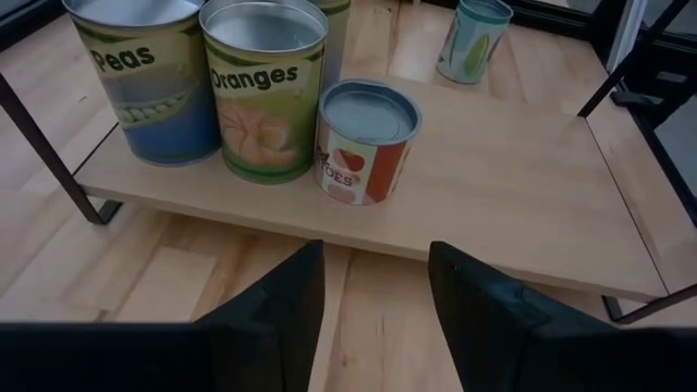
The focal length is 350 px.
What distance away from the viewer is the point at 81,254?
0.24 metres

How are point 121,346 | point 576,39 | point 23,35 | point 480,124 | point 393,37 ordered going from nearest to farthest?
point 121,346 → point 480,124 → point 23,35 → point 393,37 → point 576,39

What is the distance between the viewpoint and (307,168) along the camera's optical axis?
25.7 cm

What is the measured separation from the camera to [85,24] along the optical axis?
0.562ft

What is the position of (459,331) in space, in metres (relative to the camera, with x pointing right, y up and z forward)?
(0.027, -0.033, 0.087)

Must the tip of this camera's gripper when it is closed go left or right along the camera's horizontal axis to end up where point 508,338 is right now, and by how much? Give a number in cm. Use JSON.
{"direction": "right", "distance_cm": 2.0}

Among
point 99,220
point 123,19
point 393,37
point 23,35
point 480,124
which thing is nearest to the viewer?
point 123,19

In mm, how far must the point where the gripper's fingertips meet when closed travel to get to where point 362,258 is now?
166

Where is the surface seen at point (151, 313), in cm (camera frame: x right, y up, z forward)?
(-12.7, -7.3, 22.3)

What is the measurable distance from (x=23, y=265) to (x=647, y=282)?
432mm

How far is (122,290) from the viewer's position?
229 mm

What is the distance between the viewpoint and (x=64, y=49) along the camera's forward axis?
37.4cm

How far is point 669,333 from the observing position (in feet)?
0.12

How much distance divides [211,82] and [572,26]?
657 mm

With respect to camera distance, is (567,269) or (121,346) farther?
(567,269)

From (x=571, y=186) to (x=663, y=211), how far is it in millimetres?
153

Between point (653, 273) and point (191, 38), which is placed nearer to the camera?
point (191, 38)

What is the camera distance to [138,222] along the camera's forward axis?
0.858 ft

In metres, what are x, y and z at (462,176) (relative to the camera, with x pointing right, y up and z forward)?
(0.092, 0.019, 0.293)

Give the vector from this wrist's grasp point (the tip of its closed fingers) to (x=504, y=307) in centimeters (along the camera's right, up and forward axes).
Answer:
(1.9, -0.2, -4.3)

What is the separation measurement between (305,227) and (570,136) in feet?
0.94

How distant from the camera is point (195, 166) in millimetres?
248

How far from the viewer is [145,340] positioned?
34mm

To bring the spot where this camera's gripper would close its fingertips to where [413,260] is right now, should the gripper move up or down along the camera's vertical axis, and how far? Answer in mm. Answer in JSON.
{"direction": "down", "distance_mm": 30}

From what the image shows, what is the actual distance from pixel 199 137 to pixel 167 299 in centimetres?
10.9

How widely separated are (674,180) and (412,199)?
0.35m
